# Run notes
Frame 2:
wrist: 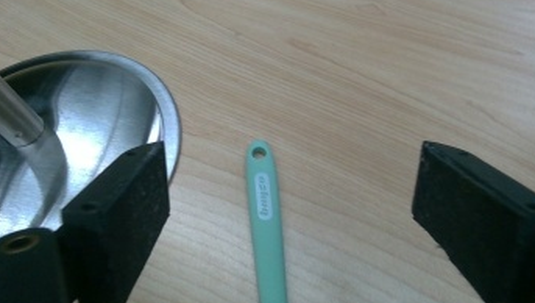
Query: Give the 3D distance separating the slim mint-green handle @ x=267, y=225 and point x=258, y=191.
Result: 1.7 centimeters
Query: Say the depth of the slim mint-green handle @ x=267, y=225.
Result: 15.7 centimeters
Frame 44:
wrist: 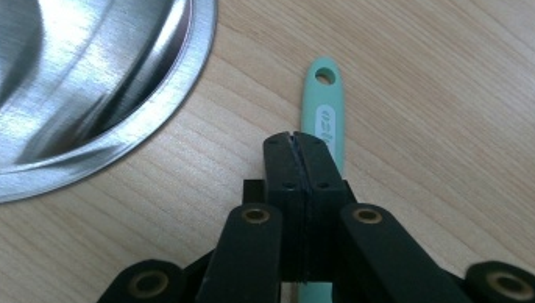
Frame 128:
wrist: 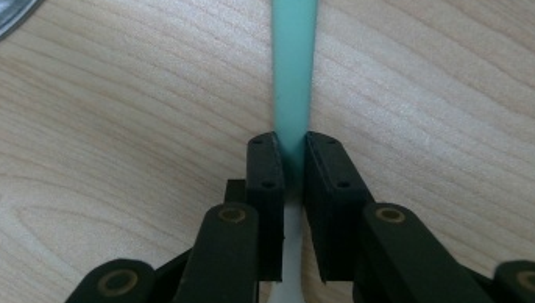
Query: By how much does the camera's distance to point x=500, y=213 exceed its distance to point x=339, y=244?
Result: 3.8 centimeters
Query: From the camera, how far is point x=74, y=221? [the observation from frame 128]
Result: 11.6 centimeters
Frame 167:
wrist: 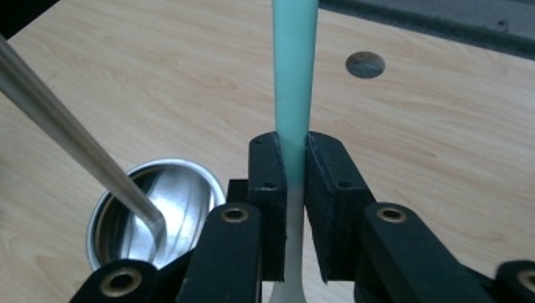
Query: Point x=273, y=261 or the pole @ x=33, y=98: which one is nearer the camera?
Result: point x=273, y=261
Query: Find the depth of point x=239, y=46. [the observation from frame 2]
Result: 22.3 centimeters
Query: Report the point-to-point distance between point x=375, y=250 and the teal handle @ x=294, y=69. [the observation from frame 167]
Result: 4.7 centimeters
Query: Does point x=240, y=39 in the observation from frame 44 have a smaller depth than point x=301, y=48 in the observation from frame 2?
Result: yes
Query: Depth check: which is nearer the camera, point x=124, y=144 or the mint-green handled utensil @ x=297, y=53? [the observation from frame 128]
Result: the mint-green handled utensil @ x=297, y=53
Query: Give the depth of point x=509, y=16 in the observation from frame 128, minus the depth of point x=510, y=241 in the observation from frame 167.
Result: -19.9 centimeters
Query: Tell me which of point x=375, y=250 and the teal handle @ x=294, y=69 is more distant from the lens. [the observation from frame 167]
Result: the teal handle @ x=294, y=69
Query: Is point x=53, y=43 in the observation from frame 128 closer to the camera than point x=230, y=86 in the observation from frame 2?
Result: yes
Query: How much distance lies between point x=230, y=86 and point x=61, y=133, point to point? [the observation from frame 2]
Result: 9.9 centimeters
